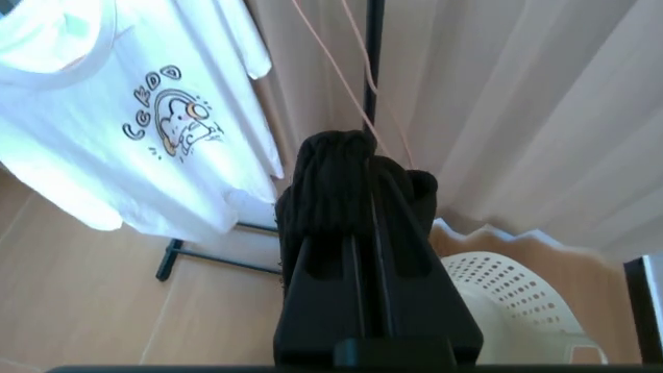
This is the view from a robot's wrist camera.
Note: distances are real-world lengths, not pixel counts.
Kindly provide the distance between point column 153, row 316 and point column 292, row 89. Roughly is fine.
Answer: Approximately 41 inches.
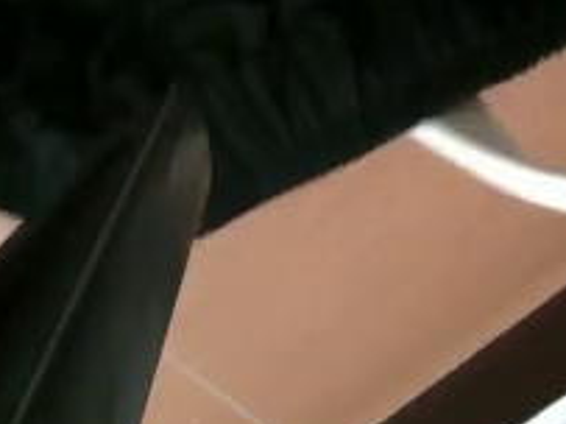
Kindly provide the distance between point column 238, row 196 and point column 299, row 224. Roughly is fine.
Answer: Approximately 18 inches.
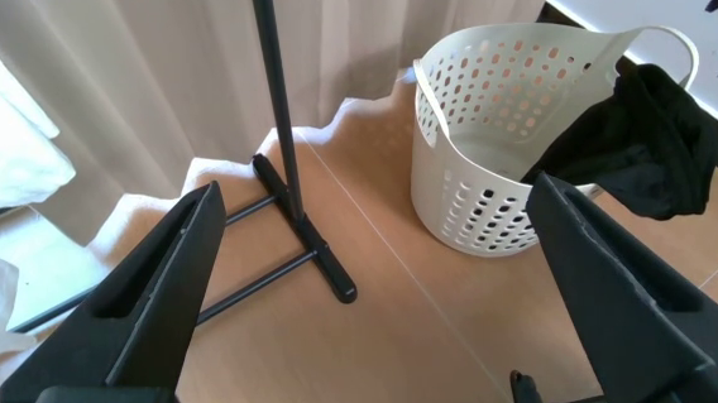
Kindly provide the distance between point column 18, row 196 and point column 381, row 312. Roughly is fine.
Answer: Approximately 24 inches.
